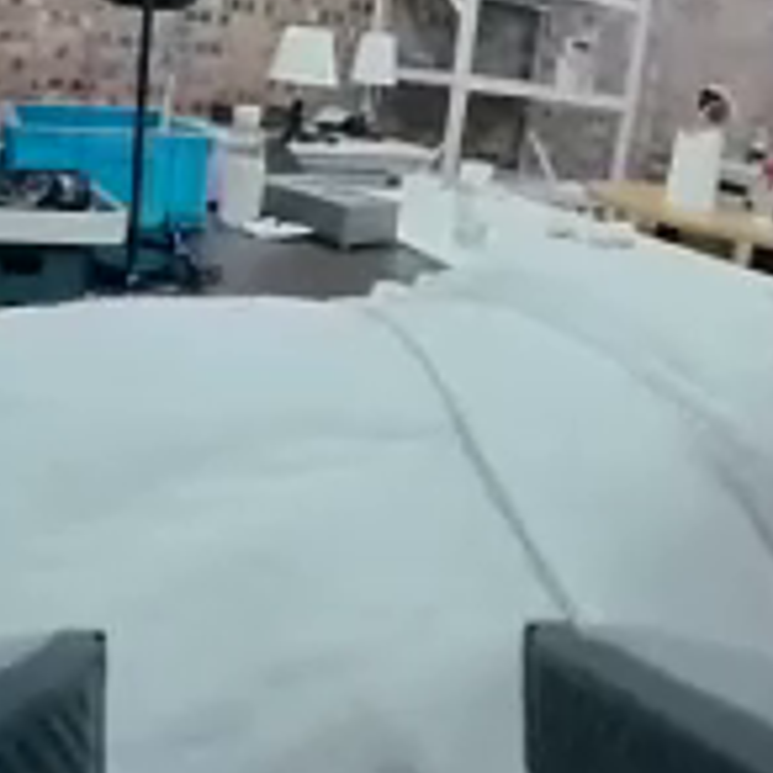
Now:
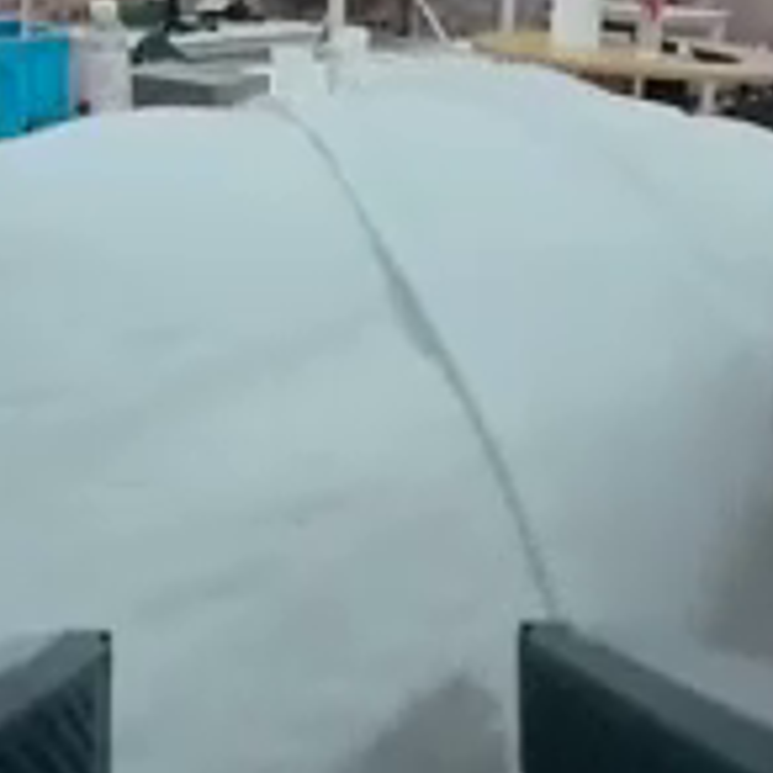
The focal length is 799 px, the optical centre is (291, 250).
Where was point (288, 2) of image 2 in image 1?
[404, 124]
